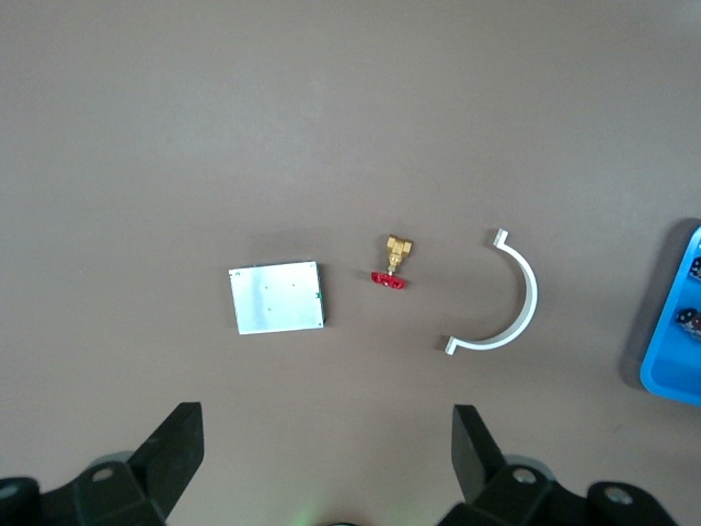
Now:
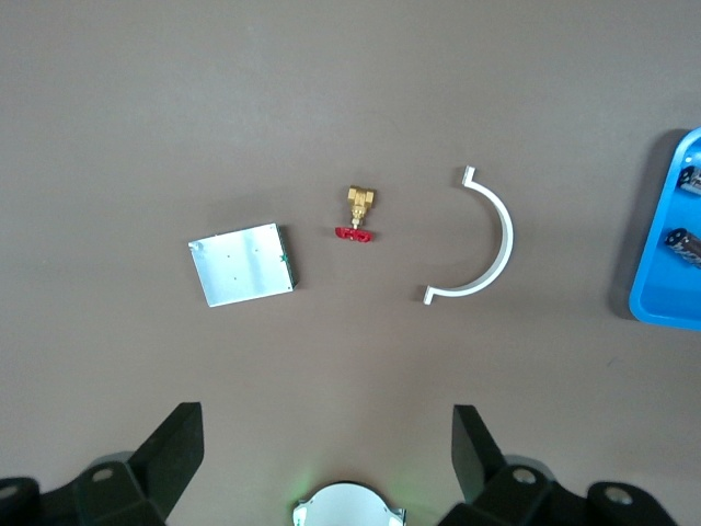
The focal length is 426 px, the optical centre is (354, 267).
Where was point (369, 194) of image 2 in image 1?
[407, 244]
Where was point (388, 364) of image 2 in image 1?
[403, 408]
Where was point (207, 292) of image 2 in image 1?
[240, 319]
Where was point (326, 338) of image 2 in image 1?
[347, 376]
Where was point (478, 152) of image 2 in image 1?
[511, 218]
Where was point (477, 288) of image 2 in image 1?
[497, 344]
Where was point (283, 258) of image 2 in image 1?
[318, 295]
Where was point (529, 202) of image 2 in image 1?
[554, 268]
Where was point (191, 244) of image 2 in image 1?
[231, 272]
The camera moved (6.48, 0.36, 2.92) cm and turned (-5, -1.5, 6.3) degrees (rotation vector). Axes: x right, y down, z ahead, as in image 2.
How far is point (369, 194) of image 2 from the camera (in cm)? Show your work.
Same point in image 1: (407, 244)
Lens distortion: small
Corrected for the turn = (407, 244) rotated by (5, 1.5, -6.3) degrees = (414, 200)
Disparity in x = 414 - 369 = 45 px
Pixels from centre = 414 - 354 = 60 px
Depth = (focal length * move right - pixels from centre * move ahead) / disparity = (426 * 6.48 - 60 * 2.92) / 45 = (2760.48 - 175.2) / 45 = 2585.28 / 45 = 57.5 cm
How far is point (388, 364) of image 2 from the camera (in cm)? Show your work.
Same point in image 1: (403, 408)
Lens distortion: small
Corrected for the turn = (403, 408) rotated by (5, 1.5, -6.3) degrees = (426, 362)
Disparity in x = 426 - 388 = 38 px
Pixels from centre = 426 - 354 = 72 px
Depth = (focal length * move right - pixels from centre * move ahead) / disparity = (426 * 6.48 - 72 * 2.92) / 38 = (2760.48 - 210.24) / 38 = 2550.24 / 38 = 67.1 cm
